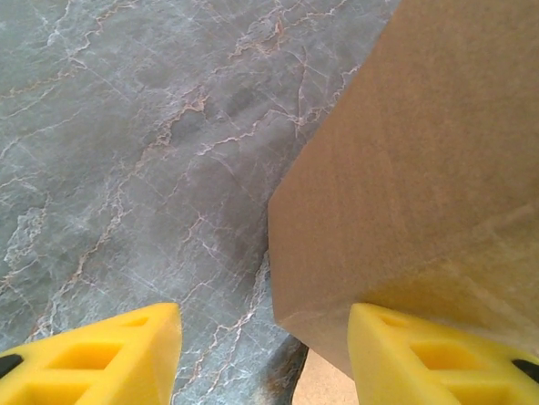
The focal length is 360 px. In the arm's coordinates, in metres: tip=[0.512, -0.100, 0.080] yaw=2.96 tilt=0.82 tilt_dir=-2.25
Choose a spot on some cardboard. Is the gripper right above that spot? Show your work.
Cardboard: at (414, 208)
Where the gripper would land: (197, 303)
Error right in the picture ≈ 0.013 m
Error up in the picture ≈ 0.024 m
Picture right, in the arm's axes = (cos(yaw), sin(yaw)) = (cos(2.96), sin(2.96)) = (-0.984, 0.181)
Picture up, in the arm's axes = (-sin(yaw), cos(yaw)) = (-0.181, -0.984)
Move = error right * picture right + error up * picture up = 0.013 * (-0.984, 0.181) + 0.024 * (-0.181, -0.984) = (-0.017, -0.021) m
New position = tip + move = (0.512, -0.100) + (-0.017, -0.021) = (0.495, -0.121) m
Distance to move = sqrt((-0.017)^2 + (-0.021)^2) = 0.027 m
Lined up (within 0.02 m)? 0.027 >= 0.02, so no
